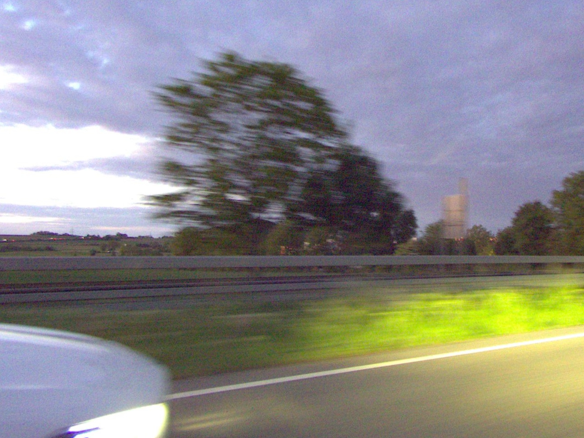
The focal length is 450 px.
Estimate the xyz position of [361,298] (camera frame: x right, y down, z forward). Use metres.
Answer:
(1.24, 1.37, 7.89)

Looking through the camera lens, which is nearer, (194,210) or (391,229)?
(194,210)

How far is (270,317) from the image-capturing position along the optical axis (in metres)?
6.52

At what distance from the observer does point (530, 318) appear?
308 inches

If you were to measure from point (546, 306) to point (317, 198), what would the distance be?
14142 millimetres

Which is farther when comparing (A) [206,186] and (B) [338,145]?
(A) [206,186]

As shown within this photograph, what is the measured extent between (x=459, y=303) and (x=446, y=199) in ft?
67.3

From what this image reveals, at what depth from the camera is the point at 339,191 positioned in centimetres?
2250

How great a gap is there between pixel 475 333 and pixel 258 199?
16.3 metres

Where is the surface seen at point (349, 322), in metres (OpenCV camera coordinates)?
(0.95, 1.66, 7.31)

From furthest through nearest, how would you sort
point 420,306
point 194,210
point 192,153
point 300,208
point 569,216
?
point 569,216 → point 192,153 → point 300,208 → point 194,210 → point 420,306

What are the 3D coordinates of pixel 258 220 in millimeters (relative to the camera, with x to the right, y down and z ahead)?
(-1583, 69, 22111)

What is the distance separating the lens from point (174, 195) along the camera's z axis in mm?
20482

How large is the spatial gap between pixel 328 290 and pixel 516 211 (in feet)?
176

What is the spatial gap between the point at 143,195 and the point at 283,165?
6699mm

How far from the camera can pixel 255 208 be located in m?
22.0

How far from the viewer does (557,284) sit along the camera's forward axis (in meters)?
11.6

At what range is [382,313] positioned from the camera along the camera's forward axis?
7.75m

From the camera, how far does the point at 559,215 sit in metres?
47.1

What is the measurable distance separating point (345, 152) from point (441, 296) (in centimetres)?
1643

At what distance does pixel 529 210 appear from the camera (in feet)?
174

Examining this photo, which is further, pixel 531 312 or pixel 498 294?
pixel 498 294

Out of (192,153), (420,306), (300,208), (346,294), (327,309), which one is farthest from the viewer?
(192,153)
